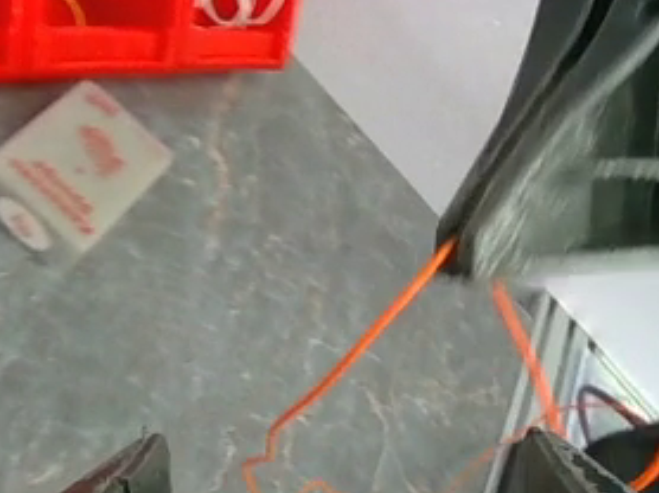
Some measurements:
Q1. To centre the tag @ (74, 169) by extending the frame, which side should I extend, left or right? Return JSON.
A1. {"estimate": "left"}

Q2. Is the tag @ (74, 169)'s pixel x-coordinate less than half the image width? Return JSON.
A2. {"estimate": "yes"}

